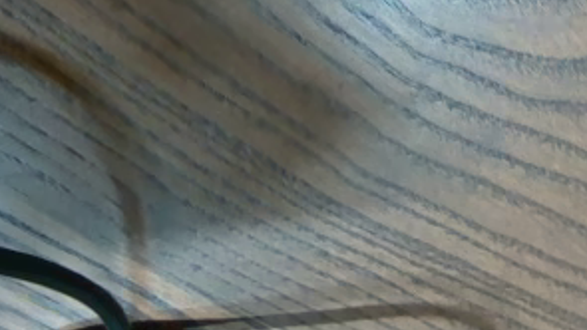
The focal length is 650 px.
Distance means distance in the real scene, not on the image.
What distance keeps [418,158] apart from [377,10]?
4.0 centimetres

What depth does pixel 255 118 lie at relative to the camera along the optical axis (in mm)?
152

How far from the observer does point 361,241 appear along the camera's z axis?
0.562ft

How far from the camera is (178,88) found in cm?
14.5

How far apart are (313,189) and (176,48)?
1.92 inches

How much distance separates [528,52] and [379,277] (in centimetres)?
7.1

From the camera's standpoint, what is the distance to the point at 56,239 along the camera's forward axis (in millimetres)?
156

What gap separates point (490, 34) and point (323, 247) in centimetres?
6.8

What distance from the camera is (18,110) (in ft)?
0.464

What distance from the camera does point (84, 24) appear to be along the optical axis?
5.37 inches

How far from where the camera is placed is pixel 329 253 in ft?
0.561

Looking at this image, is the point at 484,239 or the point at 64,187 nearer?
the point at 64,187

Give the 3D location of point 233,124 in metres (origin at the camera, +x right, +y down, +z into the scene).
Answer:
(-0.014, -0.010, 0.151)

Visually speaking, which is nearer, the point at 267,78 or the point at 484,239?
the point at 267,78

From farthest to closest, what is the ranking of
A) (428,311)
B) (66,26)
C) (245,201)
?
(428,311) > (245,201) > (66,26)

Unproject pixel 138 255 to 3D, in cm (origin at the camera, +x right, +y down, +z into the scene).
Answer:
(-3.8, 2.2, 16.1)

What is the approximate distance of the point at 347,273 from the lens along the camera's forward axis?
6.87 inches

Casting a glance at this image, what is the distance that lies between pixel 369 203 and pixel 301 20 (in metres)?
0.051

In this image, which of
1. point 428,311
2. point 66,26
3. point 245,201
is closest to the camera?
point 66,26

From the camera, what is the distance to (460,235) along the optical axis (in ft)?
0.577

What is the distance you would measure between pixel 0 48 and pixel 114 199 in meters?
0.042

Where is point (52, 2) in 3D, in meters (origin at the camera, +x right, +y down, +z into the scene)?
(-0.050, -0.034, 0.133)

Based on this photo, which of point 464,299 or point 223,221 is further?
point 464,299
